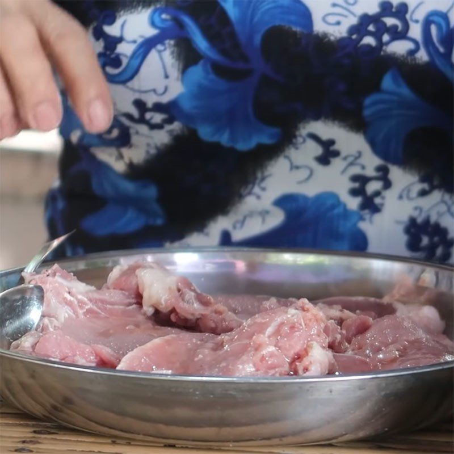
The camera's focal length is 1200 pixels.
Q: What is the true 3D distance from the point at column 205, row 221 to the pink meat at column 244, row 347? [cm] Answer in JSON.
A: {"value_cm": 33.3}
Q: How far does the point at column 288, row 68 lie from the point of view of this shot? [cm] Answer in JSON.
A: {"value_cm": 95.8}
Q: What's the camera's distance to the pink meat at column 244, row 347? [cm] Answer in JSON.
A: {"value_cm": 71.3}
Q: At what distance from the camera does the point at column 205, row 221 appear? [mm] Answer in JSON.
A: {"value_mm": 1036}
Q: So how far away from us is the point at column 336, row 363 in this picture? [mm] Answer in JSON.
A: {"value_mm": 726}
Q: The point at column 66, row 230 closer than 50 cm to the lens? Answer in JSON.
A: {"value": false}
